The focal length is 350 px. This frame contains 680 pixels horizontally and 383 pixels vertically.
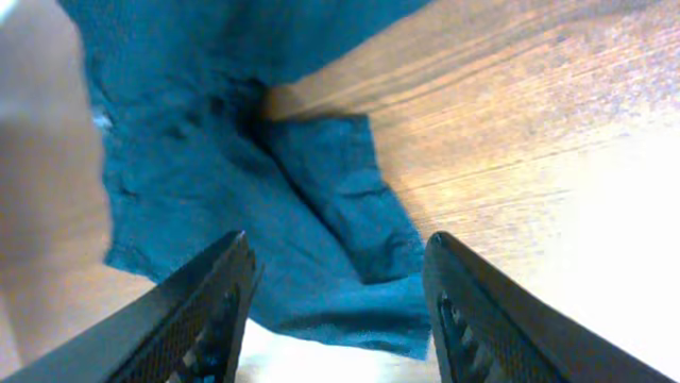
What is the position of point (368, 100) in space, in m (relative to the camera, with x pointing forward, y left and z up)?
(0.310, -0.028, 0.080)

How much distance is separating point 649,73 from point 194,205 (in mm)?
433

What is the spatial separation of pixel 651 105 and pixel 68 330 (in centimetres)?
90.6

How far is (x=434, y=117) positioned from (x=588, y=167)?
0.114m

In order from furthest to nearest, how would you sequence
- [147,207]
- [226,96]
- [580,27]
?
[147,207] > [226,96] > [580,27]

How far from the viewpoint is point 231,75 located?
0.369 m

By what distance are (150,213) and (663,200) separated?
0.523 meters

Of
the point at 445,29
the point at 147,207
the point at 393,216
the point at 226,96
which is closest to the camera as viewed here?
the point at 445,29

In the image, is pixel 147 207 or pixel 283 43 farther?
pixel 147 207

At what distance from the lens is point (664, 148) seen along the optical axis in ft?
0.715

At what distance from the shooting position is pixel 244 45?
1.157 feet

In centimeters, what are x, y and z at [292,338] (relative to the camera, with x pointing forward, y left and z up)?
(38.6, 5.0, -16.7)

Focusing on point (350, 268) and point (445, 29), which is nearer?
point (445, 29)

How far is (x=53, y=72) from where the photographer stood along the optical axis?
0.568m

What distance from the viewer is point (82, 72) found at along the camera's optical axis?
527mm

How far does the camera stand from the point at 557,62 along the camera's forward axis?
0.784ft

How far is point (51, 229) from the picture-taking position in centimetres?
64.2

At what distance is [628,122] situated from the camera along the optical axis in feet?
0.738

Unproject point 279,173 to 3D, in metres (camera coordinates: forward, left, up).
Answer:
(0.358, 0.059, 0.017)

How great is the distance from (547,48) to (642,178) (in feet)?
0.351

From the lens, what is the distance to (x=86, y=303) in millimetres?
612

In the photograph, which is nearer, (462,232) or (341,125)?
(462,232)

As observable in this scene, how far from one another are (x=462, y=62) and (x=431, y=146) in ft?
0.226
